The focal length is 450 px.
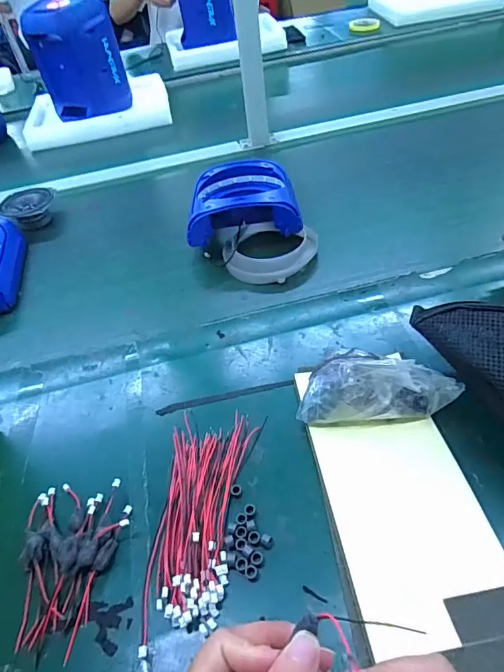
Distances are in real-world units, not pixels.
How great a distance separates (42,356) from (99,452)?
0.627ft

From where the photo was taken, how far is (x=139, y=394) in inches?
20.20

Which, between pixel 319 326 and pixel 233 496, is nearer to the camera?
pixel 233 496

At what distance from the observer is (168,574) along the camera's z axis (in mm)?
360

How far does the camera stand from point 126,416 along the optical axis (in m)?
0.492

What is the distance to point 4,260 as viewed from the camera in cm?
68.6

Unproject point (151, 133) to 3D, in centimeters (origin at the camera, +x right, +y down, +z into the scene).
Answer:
(-23.6, -47.6, 105.1)

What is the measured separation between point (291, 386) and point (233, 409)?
2.72 inches

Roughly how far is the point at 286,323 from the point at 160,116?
737 millimetres

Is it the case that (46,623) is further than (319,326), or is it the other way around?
(319,326)

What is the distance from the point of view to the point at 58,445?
0.476 m

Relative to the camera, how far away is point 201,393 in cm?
50.3

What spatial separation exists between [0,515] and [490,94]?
112.8 centimetres

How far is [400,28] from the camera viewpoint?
1.271 m

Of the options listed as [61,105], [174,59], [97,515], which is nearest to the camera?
[97,515]

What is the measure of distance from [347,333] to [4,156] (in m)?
0.996

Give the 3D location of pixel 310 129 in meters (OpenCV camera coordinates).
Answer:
(0.121, -0.430, 0.930)

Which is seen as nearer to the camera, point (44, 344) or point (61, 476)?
point (61, 476)

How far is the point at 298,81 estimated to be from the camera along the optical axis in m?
1.299

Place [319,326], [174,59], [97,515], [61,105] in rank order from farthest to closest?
[174,59] → [61,105] → [319,326] → [97,515]

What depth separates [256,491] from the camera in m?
0.411

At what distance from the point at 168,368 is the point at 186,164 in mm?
571

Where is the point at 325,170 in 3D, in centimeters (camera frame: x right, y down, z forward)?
(14.7, -32.8, 88.7)
